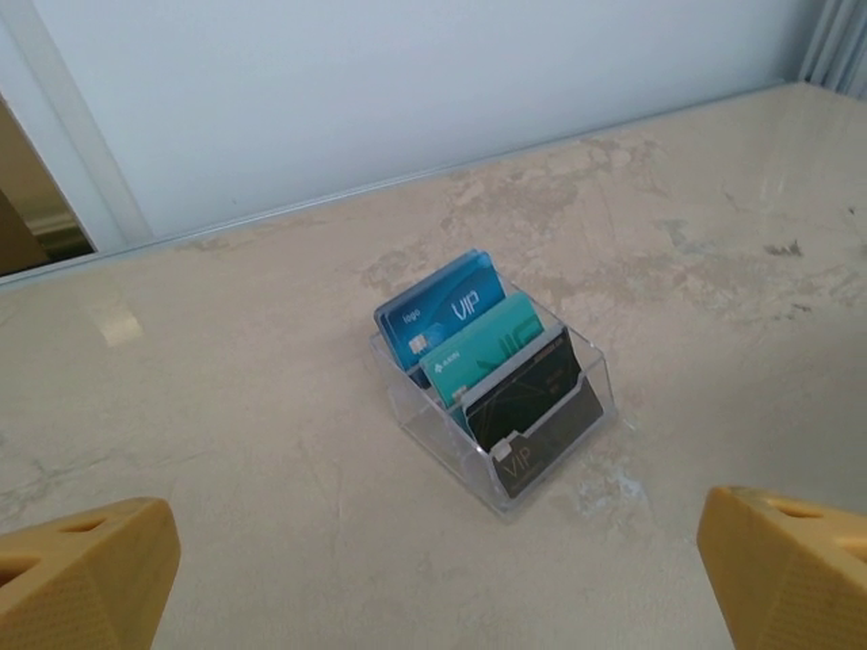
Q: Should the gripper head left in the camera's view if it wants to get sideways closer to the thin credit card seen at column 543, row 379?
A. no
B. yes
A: A
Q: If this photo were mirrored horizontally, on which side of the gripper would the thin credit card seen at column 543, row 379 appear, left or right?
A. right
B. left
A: B
